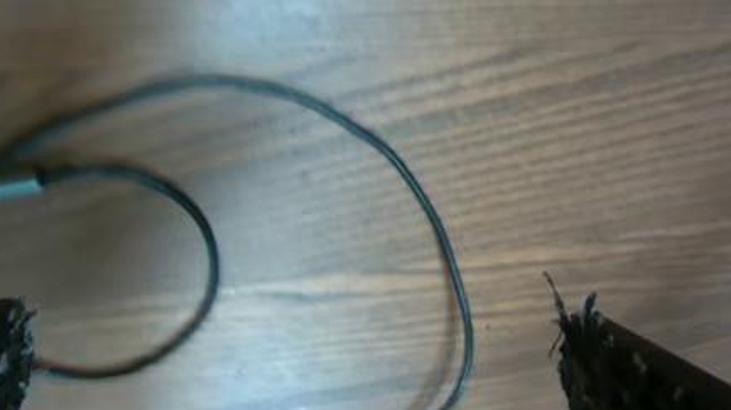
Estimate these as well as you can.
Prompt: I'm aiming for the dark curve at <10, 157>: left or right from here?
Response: My answer: left.

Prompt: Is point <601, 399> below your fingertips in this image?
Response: Yes.

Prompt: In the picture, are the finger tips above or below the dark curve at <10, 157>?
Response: In the picture, the finger tips are below the dark curve at <10, 157>.

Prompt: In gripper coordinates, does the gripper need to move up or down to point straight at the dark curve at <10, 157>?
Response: Move down.

